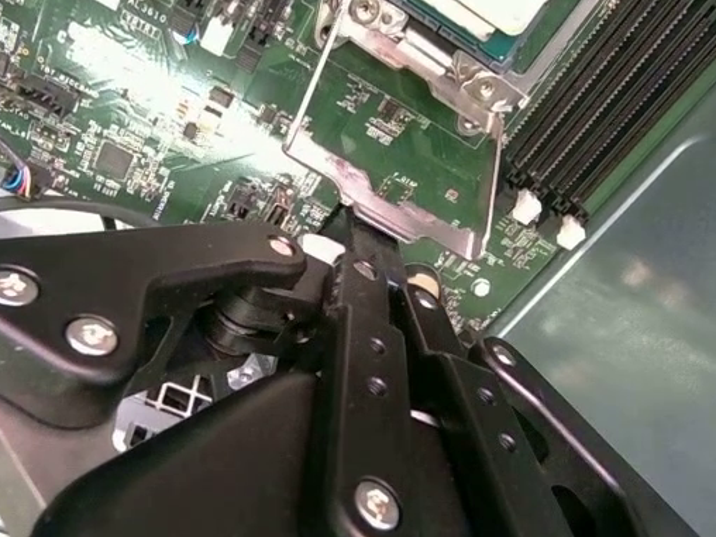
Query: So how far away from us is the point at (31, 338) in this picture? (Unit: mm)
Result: Maybe 62 millimeters.
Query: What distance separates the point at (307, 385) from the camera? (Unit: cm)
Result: Approximately 8.6 centimeters.
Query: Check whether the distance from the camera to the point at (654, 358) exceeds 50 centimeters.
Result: Nope.
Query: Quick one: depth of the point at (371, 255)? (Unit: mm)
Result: It's about 142 millimeters away.
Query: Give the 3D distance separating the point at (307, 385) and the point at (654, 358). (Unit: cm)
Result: Estimated: 20.4 centimeters.
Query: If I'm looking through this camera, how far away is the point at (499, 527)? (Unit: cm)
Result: 7.2 centimeters from the camera.
